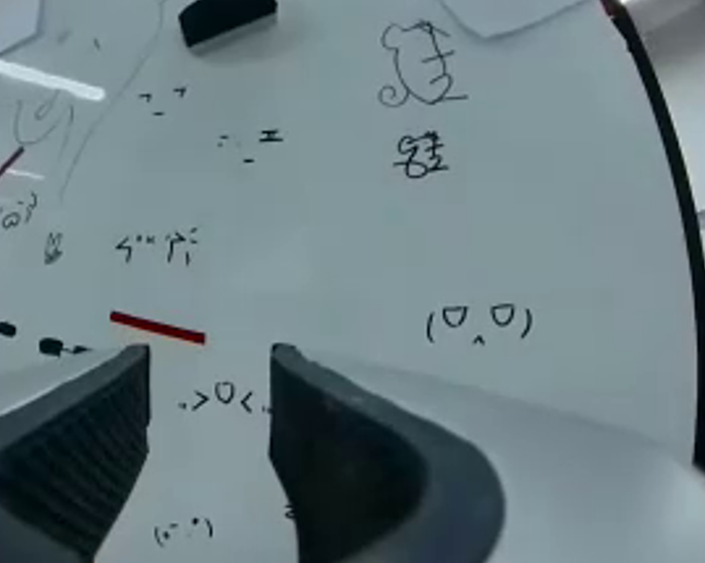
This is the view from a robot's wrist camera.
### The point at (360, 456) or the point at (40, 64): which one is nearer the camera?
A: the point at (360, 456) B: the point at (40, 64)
A

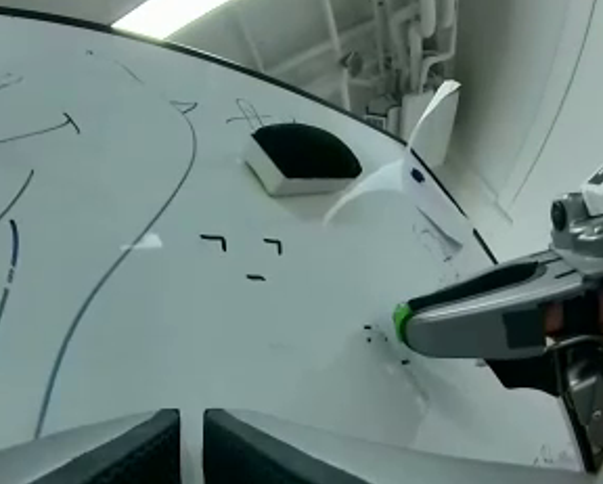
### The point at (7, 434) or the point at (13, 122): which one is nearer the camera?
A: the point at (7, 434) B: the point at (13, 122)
A

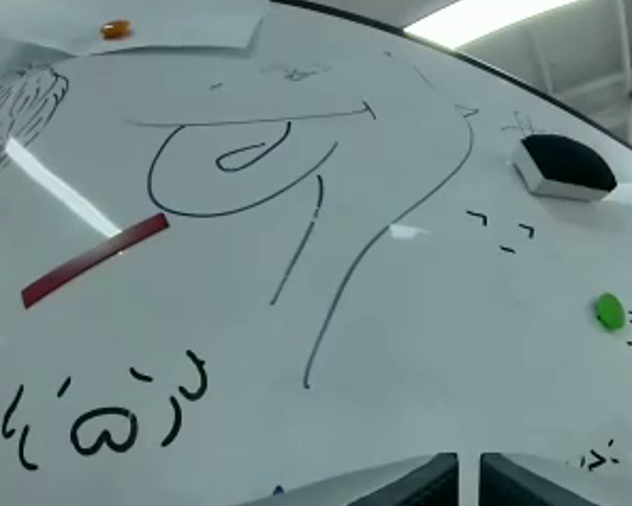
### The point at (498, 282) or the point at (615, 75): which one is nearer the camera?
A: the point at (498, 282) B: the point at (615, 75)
A

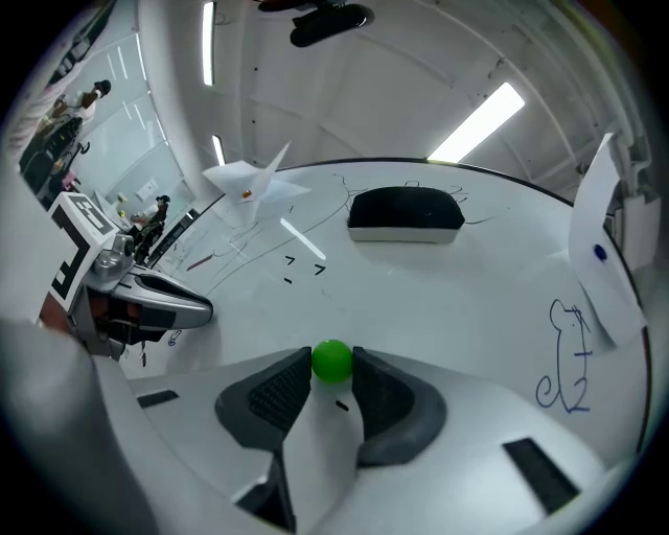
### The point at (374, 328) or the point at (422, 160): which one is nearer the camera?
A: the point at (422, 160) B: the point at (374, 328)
B

